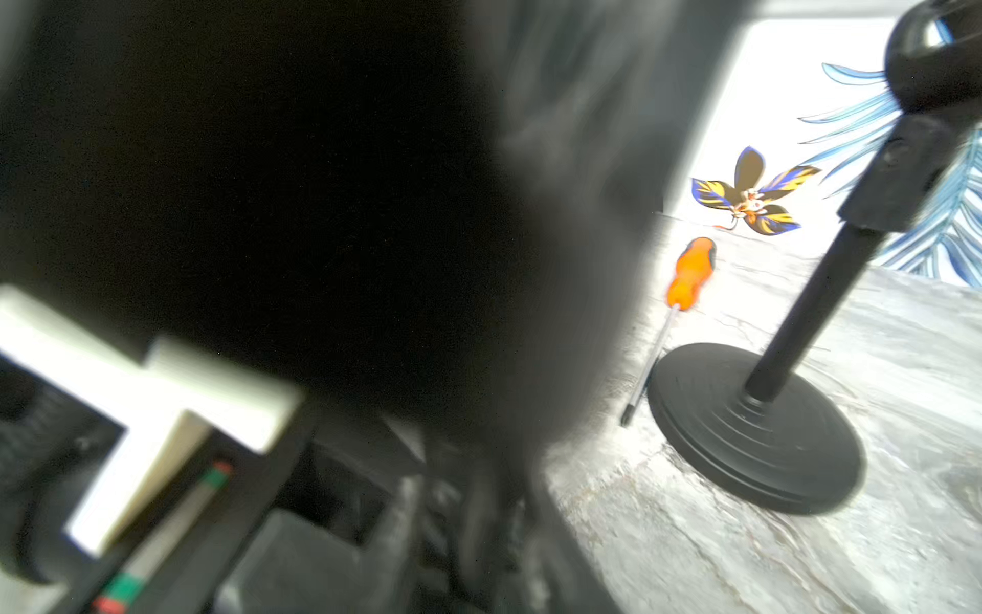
(1) Would the hand remain short of the thin black pole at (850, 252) following a 200 mm forward move along its axis? True or false?
Solution: False.
(2) What is the two-direction offset between the gripper axis and the thin black pole? Give it in mm. Roughly is fine.
Solution: right 173, up 35
